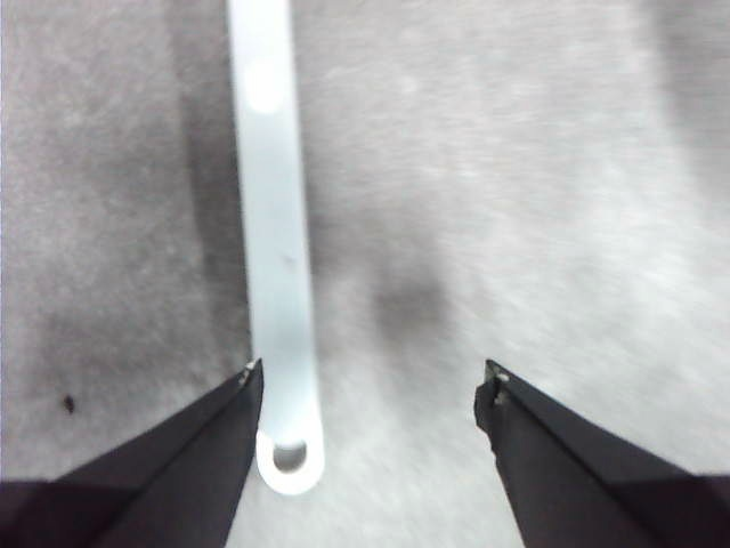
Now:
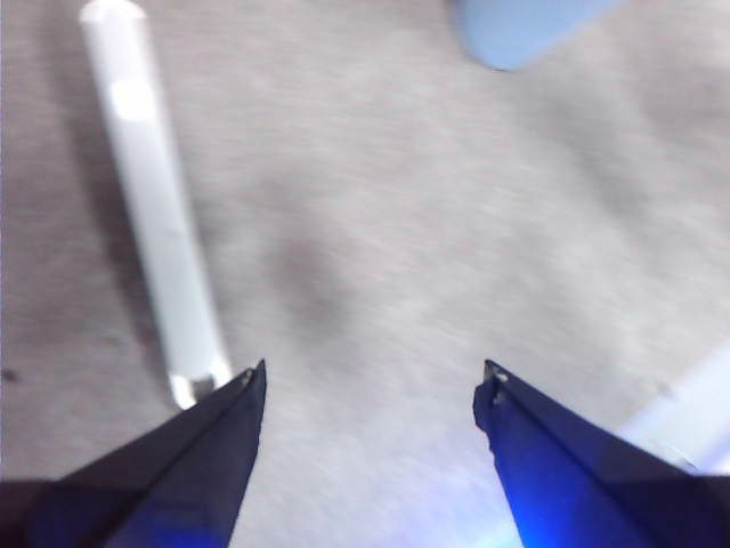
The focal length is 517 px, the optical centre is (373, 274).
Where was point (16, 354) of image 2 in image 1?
[83, 378]
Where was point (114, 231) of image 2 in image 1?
[219, 242]
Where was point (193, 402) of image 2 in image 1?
[275, 469]
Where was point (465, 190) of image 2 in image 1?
[627, 248]
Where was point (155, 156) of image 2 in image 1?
[280, 159]
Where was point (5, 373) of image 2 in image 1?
[65, 400]
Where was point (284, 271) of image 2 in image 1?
[403, 319]
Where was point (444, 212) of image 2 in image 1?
[598, 273]
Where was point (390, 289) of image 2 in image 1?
[522, 360]
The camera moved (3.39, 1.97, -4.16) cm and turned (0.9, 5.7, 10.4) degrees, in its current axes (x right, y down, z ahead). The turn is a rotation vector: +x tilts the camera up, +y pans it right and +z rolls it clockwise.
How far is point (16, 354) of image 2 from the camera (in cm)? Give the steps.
In image 1: (83, 378)
Lens distortion: small
Corrected for the turn = (83, 378) rotated by (-0.9, -5.7, -10.4) degrees = (37, 452)
Parallax in y = 452 - 354 = 98 px
Pixels from centre = 452 - 274 = 178 px
Depth = (focal length * move down - pixels from centre * move ahead) / parallax = (517 * 1.97 - 178 * (-4.16)) / 98 = (1018.49 - (-740.48)) / 98 = 1758.97 / 98 = 17.9 cm
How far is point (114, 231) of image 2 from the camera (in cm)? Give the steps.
In image 1: (219, 242)
Lens distortion: small
Corrected for the turn = (219, 242) rotated by (-0.9, -5.7, -10.4) degrees = (159, 283)
Parallax in y = 283 - 231 = 52 px
Pixels from centre = 283 - 274 = 9 px
Depth = (focal length * move down - pixels from centre * move ahead) / parallax = (517 * 1.97 - 9 * (-4.16)) / 52 = (1018.49 - (-37.44)) / 52 = 1055.93 / 52 = 20.3 cm
